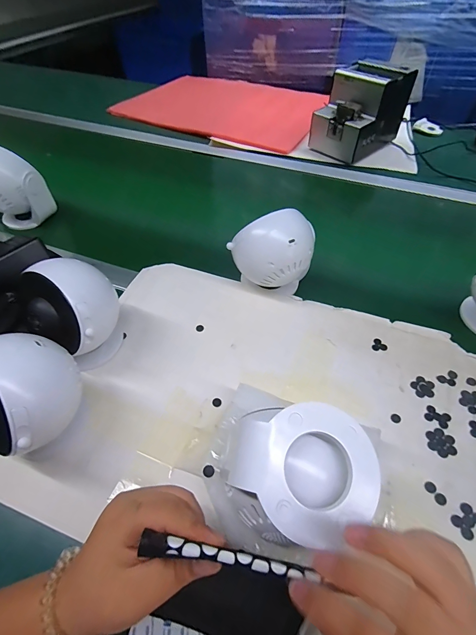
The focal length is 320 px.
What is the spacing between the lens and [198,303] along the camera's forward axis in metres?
0.45

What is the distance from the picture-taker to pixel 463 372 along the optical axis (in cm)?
38.7

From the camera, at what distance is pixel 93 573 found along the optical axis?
0.19 metres

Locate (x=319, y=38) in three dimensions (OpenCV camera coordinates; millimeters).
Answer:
(229, -785, 905)

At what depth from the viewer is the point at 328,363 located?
39.8 centimetres

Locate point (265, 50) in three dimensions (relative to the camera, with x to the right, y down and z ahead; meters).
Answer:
(0.082, -0.806, 0.968)

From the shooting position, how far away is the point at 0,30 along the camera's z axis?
67.44 inches

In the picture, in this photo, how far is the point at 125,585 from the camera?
0.19 m

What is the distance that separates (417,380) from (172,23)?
88.98 inches

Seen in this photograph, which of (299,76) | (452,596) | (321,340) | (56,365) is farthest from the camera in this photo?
(299,76)

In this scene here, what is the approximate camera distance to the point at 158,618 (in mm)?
249

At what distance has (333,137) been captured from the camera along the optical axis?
713 millimetres

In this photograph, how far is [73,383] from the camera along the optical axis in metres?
0.31

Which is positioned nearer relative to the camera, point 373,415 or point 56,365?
point 56,365

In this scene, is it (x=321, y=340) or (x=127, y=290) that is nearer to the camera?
(x=321, y=340)

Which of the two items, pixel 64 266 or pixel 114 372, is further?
pixel 114 372

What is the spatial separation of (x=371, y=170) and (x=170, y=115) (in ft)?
1.81

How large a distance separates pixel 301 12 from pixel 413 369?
3.351 ft

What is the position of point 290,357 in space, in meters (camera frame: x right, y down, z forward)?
(0.065, 0.050, 0.397)

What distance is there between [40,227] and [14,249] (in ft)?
0.54

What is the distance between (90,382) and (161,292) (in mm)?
159

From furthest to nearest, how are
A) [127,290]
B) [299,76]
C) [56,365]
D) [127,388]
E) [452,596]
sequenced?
[299,76] > [127,290] > [127,388] > [56,365] > [452,596]

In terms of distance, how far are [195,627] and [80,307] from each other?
0.940 ft
